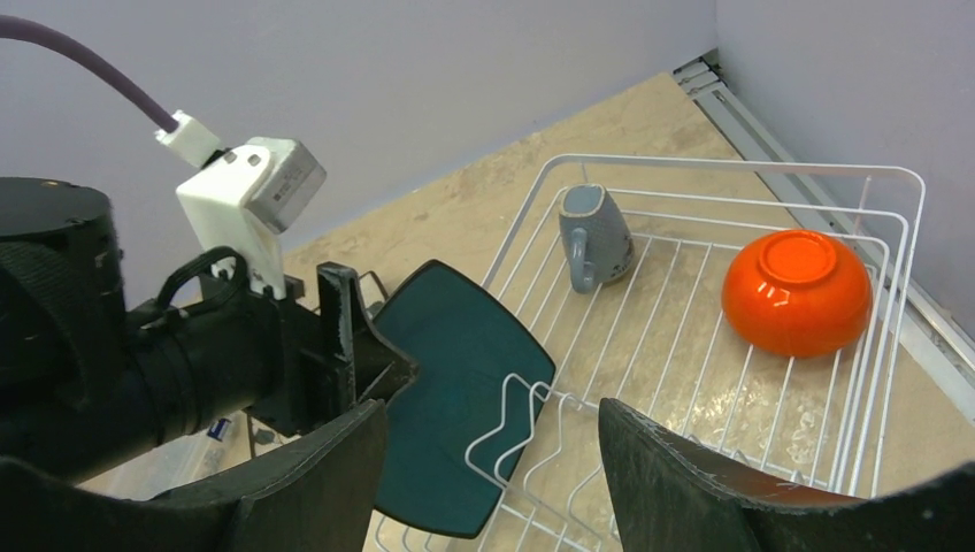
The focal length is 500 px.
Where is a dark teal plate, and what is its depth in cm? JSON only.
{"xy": [442, 319], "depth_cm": 39.2}
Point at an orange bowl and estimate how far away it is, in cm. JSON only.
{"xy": [797, 293], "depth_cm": 36.8}
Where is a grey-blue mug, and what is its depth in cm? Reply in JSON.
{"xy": [597, 240], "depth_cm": 46.2}
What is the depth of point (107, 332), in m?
0.179
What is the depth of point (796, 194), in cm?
51.6
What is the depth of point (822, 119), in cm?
50.5
